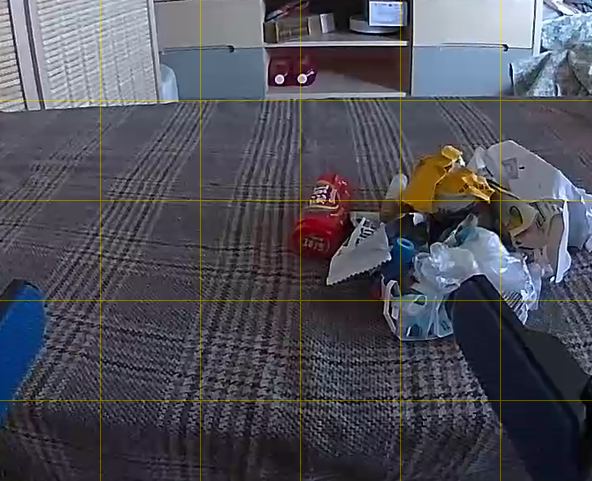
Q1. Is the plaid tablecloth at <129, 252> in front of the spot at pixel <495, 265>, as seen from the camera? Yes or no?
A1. No.

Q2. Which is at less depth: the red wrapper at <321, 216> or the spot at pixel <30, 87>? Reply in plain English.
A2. Between the red wrapper at <321, 216> and the spot at pixel <30, 87>, the one more in the foreground is the red wrapper at <321, 216>.

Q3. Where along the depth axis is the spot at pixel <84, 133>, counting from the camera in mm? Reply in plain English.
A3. As far as I can tell, the spot at pixel <84, 133> is 597 millimetres from the camera.

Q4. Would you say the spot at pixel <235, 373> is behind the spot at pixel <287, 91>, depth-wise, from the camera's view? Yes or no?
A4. No.

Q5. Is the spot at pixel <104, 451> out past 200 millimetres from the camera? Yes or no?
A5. Yes.

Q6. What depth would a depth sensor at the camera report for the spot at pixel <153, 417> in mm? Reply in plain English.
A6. In camera coordinates, the spot at pixel <153, 417> has a depth of 250 millimetres.

